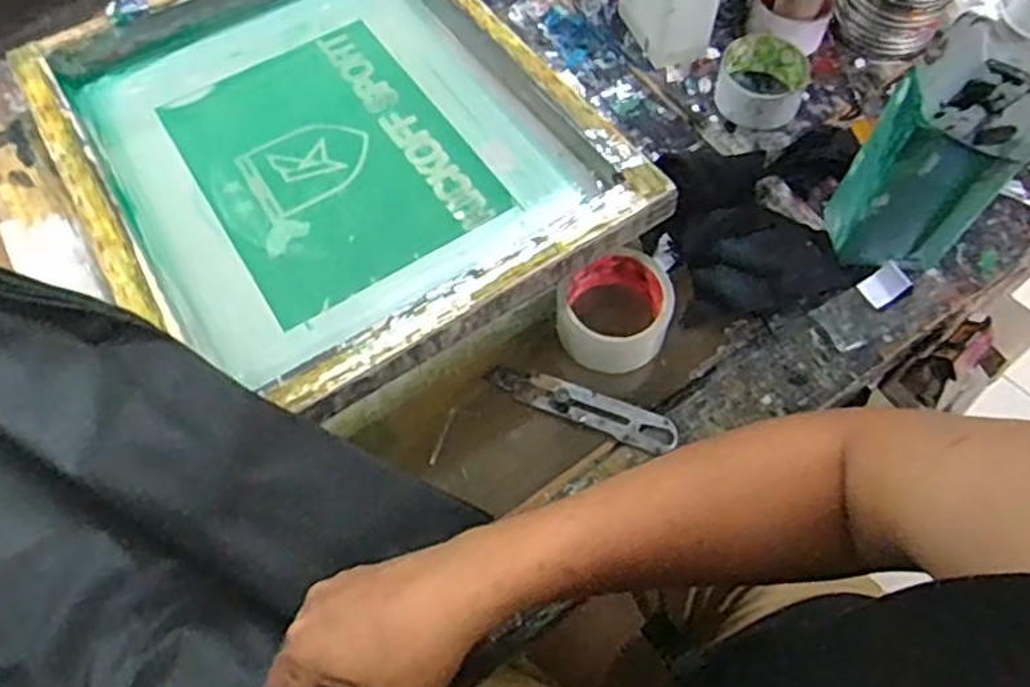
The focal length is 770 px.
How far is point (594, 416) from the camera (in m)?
0.603
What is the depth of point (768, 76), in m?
0.726
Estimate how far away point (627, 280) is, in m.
0.598
